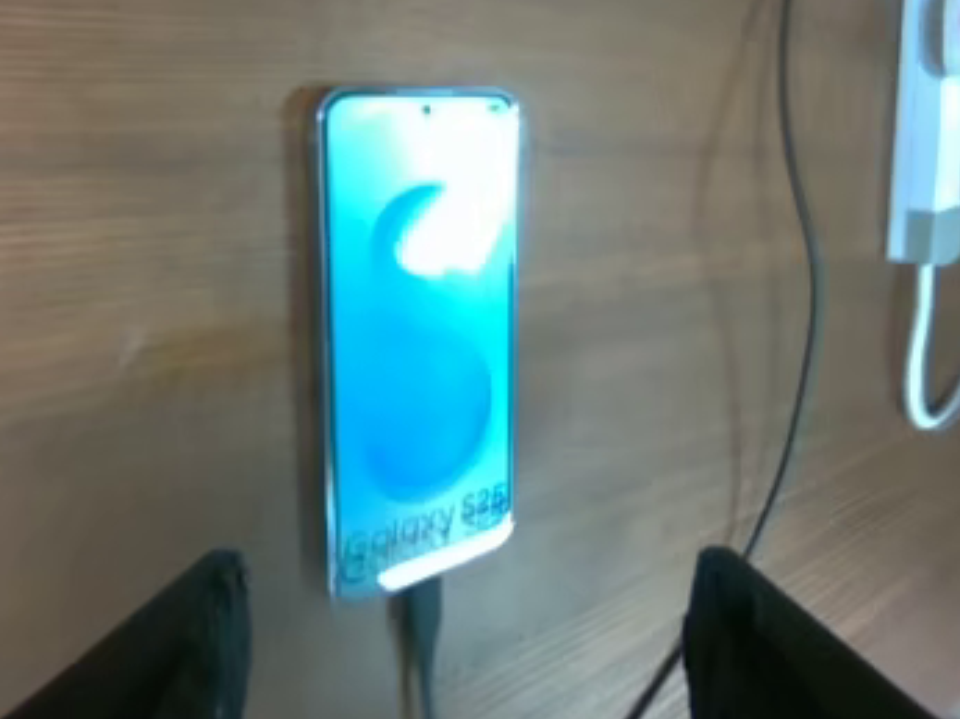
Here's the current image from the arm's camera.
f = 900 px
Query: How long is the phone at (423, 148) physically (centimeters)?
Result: ~14.5 cm.
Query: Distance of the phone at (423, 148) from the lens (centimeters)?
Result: ~25.1 cm.
